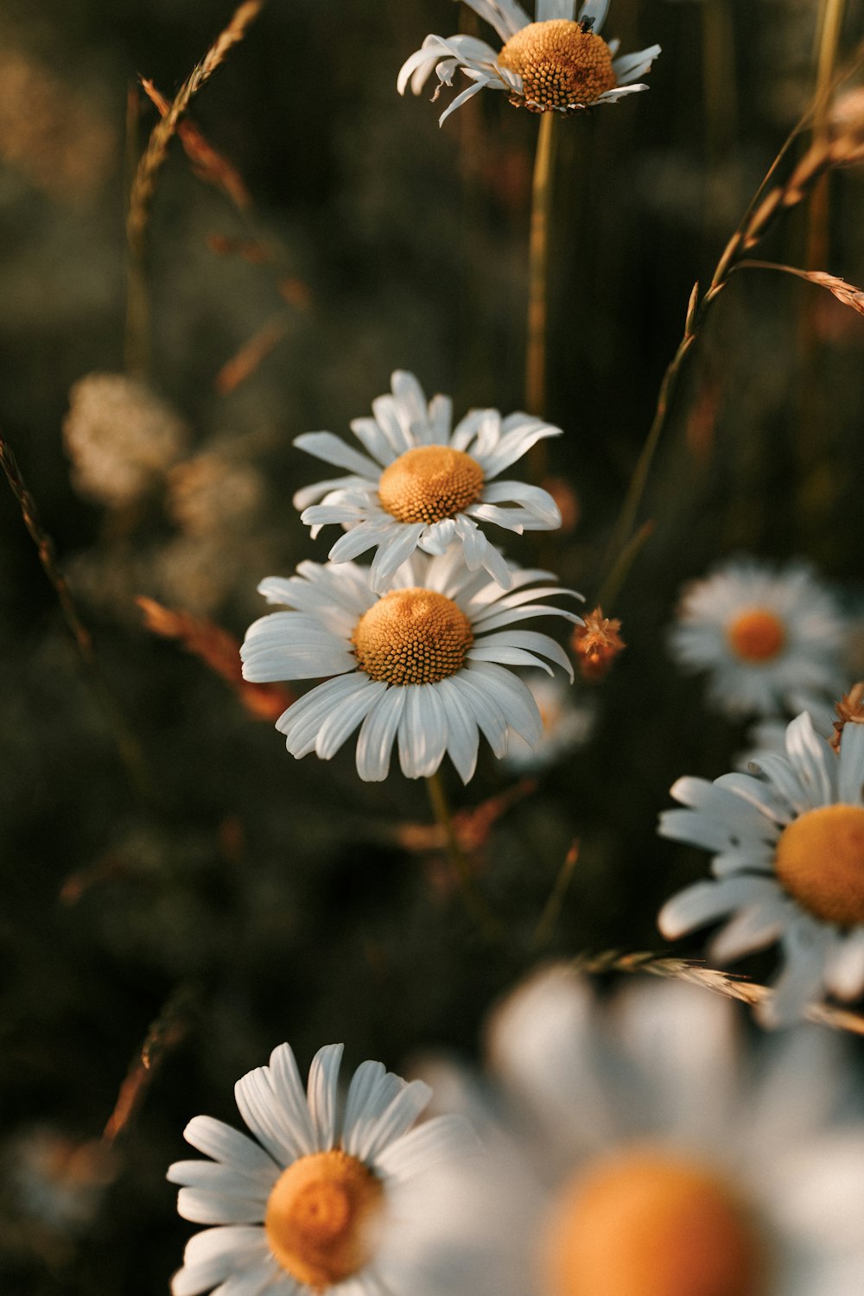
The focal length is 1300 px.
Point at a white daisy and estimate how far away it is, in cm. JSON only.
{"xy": [404, 661], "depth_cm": 18.2}
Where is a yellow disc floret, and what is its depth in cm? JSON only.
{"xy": [412, 638], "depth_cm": 18.2}
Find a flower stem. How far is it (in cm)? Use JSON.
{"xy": [540, 274], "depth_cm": 21.4}
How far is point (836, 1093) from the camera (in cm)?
13.0
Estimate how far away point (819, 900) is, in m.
0.16
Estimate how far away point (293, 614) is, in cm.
18.6
